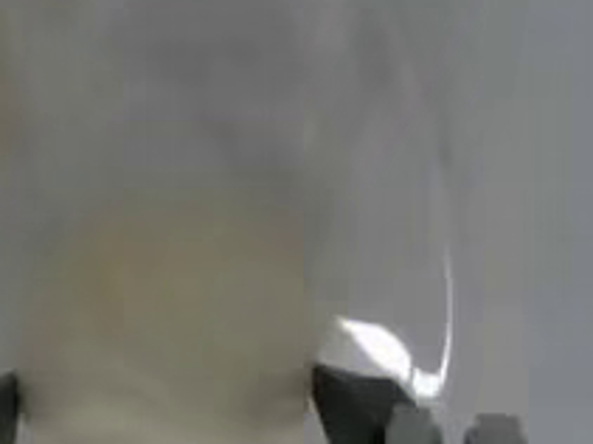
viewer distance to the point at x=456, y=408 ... 28.8 cm.
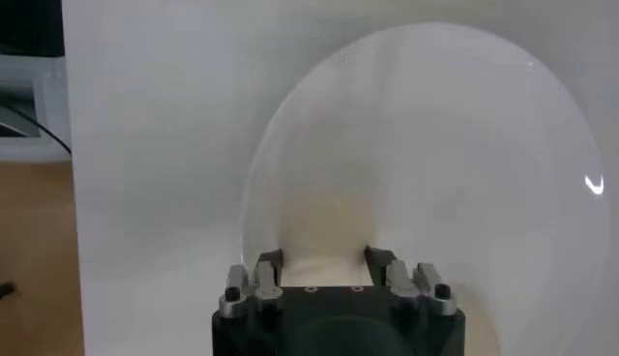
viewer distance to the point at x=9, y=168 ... 85.3 cm.
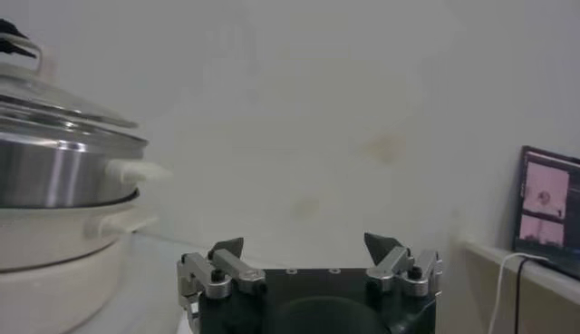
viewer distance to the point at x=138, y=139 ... 36.1 cm.
